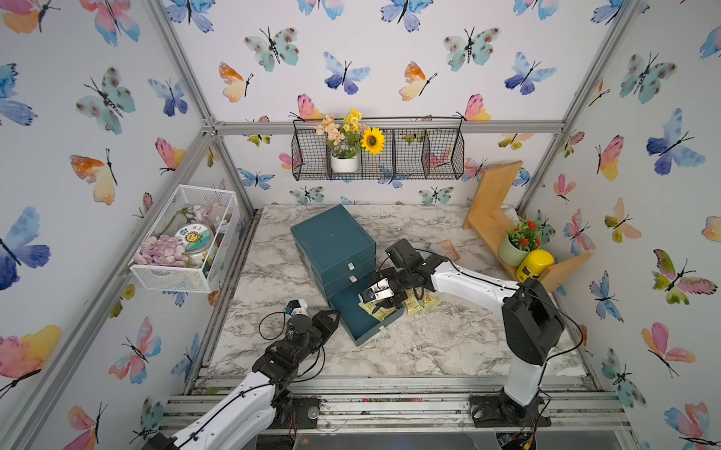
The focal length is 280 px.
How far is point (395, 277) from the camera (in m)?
0.767
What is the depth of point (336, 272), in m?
0.777
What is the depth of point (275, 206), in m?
1.251
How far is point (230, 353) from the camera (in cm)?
85.7
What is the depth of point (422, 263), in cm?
67.8
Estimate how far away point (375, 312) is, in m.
0.916
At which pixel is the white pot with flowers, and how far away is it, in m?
(348, 146), 0.927 m
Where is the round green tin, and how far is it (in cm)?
(196, 238), 66.6 cm
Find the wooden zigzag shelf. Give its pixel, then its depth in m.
(488, 223), 1.096 m
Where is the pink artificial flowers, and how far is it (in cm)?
(164, 249), 60.6 cm
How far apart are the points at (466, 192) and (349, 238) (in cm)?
59.8
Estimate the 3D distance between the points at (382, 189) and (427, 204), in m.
0.217
